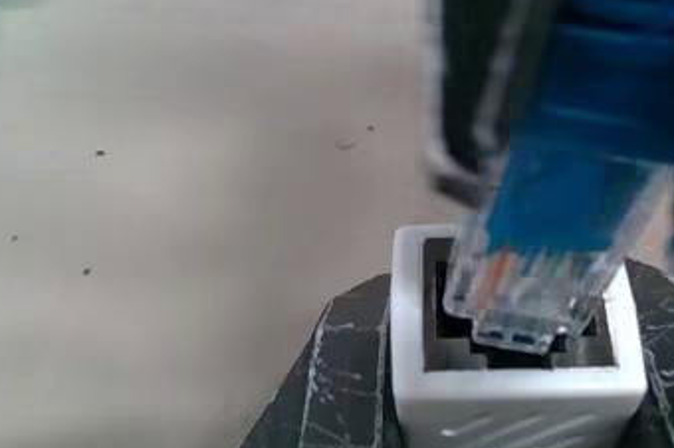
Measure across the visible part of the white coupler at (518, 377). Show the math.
Physical size ~ 2.3 cm
Opposite edges: (387, 377), (647, 377)
Size in the image = 647 - 387 = 260 px
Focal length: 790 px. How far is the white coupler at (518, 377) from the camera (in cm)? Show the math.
Depth = focal length * physical size / size in the image = 790 * 2.3 / 260 = 7.0 cm
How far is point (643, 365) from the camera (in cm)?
7.0
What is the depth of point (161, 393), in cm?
9.9
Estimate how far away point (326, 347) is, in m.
0.08
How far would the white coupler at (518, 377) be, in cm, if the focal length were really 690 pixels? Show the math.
Depth = focal length * physical size / size in the image = 690 * 2.3 / 260 = 6.1 cm
